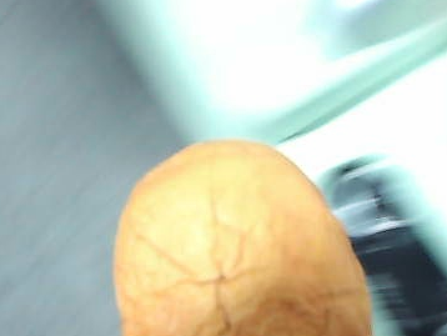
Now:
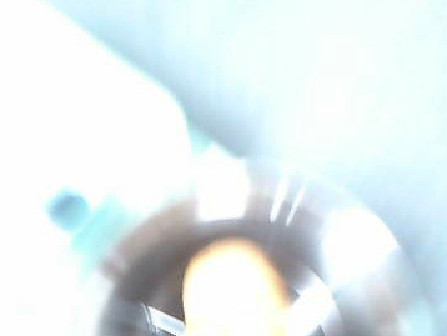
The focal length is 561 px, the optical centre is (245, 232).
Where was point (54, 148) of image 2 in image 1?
out of view
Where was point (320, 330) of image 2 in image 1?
out of view
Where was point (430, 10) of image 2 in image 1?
out of view
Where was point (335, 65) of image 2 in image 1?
out of view
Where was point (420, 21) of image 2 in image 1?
out of view
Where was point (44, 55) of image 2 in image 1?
out of view
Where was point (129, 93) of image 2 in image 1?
out of view
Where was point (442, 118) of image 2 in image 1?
out of view
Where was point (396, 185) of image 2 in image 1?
out of view
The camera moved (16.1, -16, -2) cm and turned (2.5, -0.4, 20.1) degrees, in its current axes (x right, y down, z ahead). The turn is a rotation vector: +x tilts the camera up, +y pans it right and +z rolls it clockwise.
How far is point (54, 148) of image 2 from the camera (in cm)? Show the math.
Match in image 1: out of view, so can't triangulate
Estimated depth ≈ 31.6 cm
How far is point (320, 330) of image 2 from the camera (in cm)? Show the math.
Match in image 1: out of view, so can't triangulate
Estimated depth ≈ 31.5 cm
